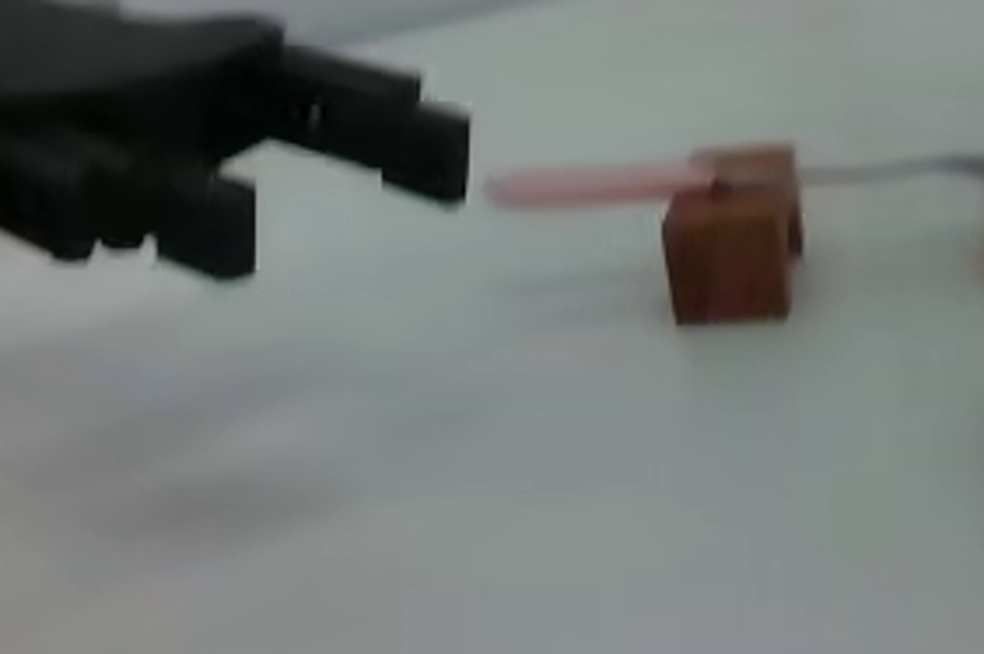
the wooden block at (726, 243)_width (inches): 1.2
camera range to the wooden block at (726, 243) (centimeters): 52.5
